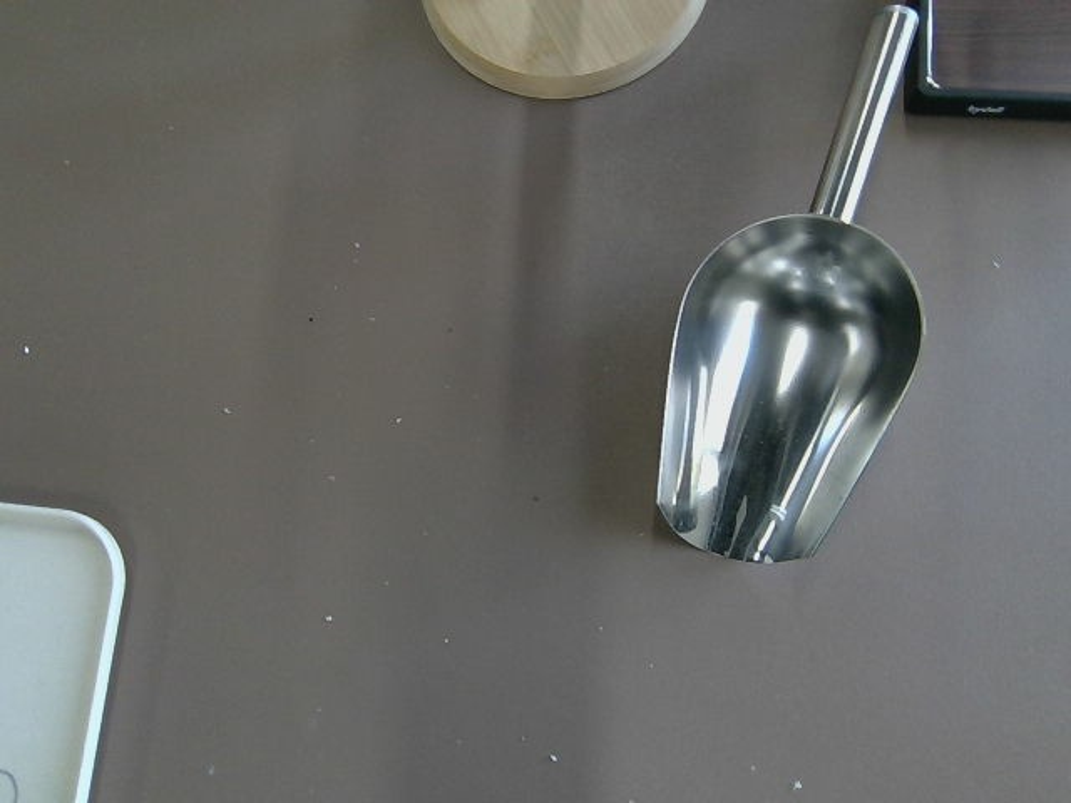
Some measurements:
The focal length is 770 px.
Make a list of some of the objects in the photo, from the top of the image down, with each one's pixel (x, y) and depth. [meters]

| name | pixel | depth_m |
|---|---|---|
| round wooden board | [544, 49] | 0.382 |
| black digital scale | [969, 57] | 0.362 |
| metal scoop | [797, 343] | 0.332 |
| white plastic tray | [62, 574] | 0.368 |

